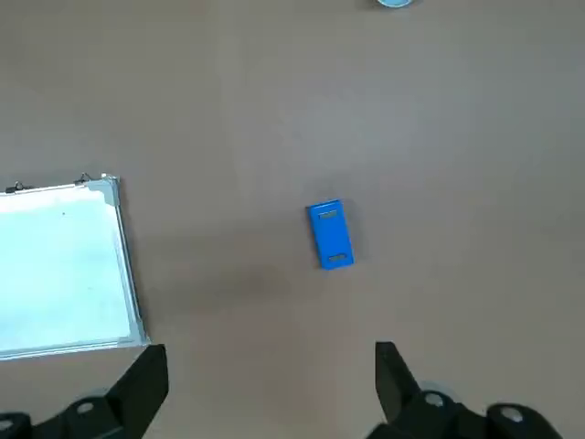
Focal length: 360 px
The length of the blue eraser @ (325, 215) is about 10.7 cm.
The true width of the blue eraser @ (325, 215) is 5.4 cm.
